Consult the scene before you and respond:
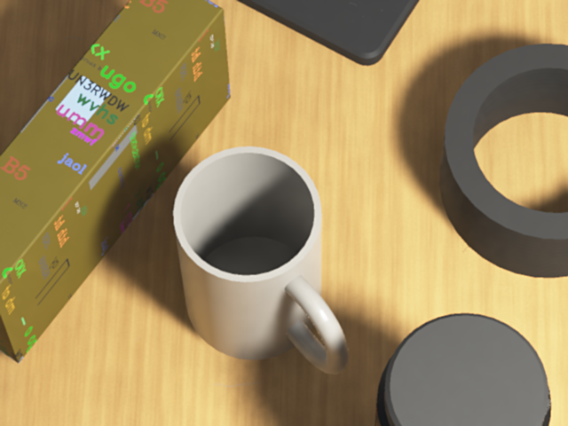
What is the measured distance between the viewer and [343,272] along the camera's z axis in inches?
41.26

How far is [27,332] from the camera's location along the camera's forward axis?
3.333 ft

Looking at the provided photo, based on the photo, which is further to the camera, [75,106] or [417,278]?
[417,278]

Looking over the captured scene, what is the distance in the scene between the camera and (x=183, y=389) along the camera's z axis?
3.364 feet

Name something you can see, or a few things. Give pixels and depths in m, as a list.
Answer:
- mug (256, 235): 1.051 m

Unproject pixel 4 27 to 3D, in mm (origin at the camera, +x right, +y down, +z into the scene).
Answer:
(-142, -95, 1105)

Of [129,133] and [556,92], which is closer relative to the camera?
[129,133]

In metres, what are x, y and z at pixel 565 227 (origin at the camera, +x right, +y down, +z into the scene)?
(0.130, 0.007, 1.004)

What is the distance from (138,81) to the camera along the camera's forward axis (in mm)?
988

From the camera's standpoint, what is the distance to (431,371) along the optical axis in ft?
2.958

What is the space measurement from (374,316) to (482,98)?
0.116 m

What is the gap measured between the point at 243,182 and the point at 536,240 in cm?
13.9

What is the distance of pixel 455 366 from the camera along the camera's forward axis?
90.2 cm

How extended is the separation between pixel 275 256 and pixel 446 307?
8.6 centimetres

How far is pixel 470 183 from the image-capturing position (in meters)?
1.014

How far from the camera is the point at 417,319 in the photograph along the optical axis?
103.8 cm

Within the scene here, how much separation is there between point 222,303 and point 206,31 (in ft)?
0.420

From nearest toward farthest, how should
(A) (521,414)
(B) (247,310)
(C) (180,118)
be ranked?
(A) (521,414), (B) (247,310), (C) (180,118)
